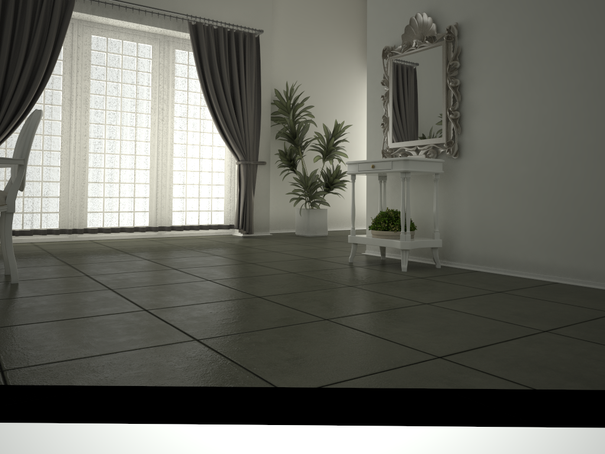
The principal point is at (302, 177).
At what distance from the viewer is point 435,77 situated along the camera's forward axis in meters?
4.06

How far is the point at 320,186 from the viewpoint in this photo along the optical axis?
6.67m

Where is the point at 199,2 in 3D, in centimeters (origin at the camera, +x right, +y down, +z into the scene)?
(-128, -218, 648)

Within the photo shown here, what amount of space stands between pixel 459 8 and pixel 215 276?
2.66 meters

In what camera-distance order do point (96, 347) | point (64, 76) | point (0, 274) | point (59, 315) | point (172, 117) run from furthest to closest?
point (172, 117), point (64, 76), point (0, 274), point (59, 315), point (96, 347)

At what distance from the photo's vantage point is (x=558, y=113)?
10.8 ft

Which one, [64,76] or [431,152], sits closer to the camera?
[431,152]

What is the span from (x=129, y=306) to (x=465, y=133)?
2650mm

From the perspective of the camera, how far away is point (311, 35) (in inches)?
307

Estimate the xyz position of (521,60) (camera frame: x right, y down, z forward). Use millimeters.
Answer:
(1479, -788, 3514)

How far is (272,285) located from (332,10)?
597 centimetres

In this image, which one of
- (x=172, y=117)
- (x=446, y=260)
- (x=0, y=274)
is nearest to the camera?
(x=0, y=274)

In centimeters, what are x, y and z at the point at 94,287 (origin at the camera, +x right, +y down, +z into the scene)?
(-117, 62, 294)

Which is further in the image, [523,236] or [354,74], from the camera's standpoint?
[354,74]

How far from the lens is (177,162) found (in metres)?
6.21

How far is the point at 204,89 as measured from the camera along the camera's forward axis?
6233 mm

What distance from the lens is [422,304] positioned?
2.55 m

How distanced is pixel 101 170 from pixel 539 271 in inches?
177

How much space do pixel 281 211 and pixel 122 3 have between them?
338cm

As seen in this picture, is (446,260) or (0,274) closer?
(0,274)

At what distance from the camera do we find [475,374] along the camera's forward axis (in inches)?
60.9

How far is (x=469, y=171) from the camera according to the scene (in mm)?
3842

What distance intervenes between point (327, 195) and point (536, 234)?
15.3 feet
